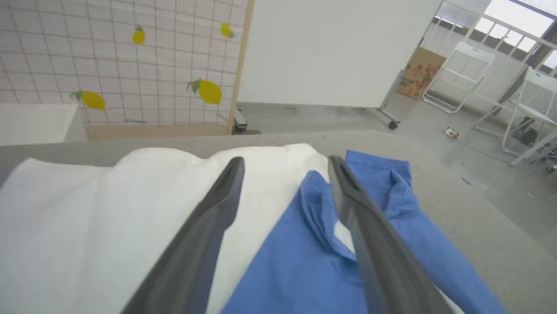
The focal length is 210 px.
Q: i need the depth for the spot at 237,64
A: 72 centimetres.
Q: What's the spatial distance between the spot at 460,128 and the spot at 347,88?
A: 154 centimetres.
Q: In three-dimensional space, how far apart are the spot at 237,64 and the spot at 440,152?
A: 145 centimetres.
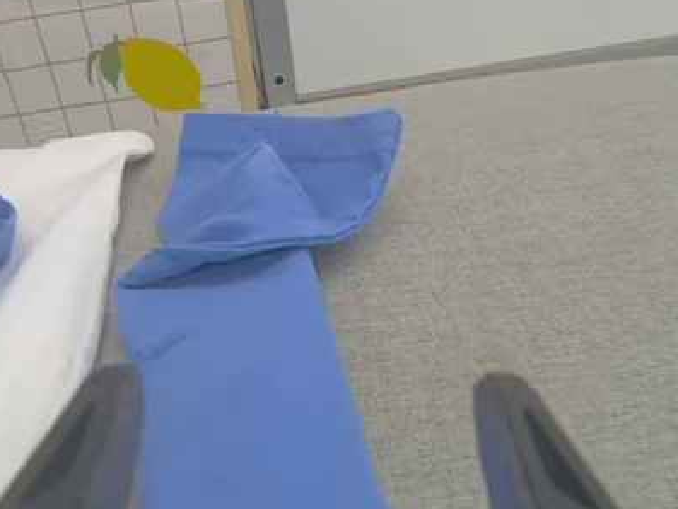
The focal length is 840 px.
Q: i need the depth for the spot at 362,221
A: 31 centimetres.
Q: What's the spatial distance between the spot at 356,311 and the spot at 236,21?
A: 68 centimetres.
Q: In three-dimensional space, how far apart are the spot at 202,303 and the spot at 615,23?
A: 104 centimetres.
